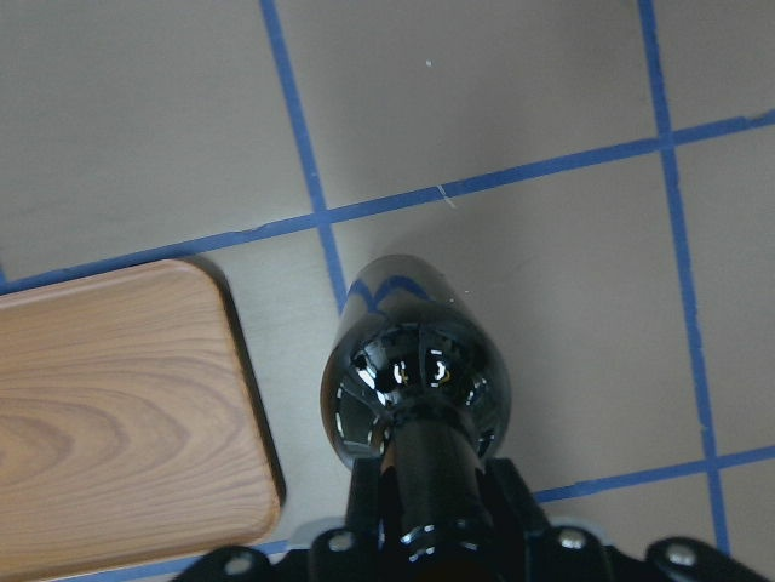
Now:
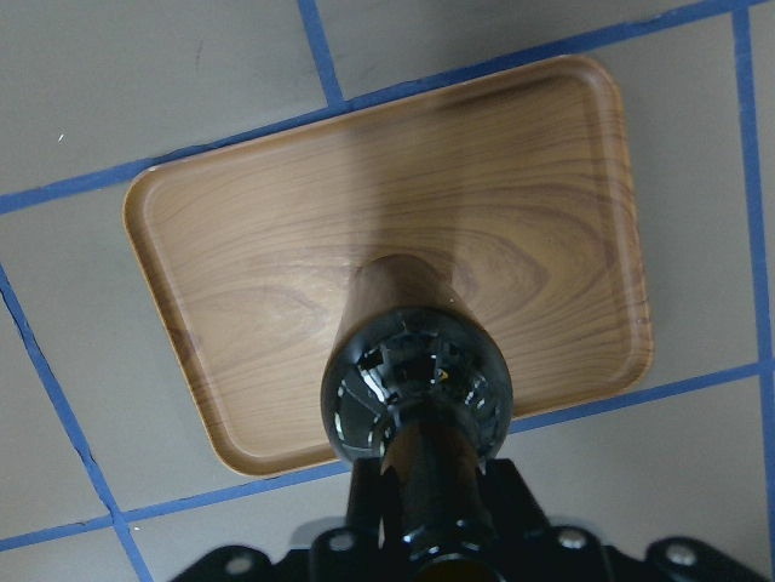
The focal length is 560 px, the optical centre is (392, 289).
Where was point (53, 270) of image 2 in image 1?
out of view
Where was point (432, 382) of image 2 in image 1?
moved
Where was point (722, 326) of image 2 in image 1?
hidden
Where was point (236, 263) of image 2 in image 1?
out of view
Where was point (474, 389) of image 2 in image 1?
moved
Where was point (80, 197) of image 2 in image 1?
out of view
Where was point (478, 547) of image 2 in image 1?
on the gripper
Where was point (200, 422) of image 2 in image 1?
out of view
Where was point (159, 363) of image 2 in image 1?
out of view
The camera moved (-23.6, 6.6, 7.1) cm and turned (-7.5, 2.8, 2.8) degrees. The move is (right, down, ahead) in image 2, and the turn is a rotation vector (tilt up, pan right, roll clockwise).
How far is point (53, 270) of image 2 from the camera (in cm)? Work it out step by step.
Match in image 1: out of view, so can't triangulate
Estimated depth ≈ 35.8 cm
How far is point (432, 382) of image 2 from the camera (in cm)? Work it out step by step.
Match in image 1: it moved, so can't triangulate
Estimated depth ≈ 19.4 cm
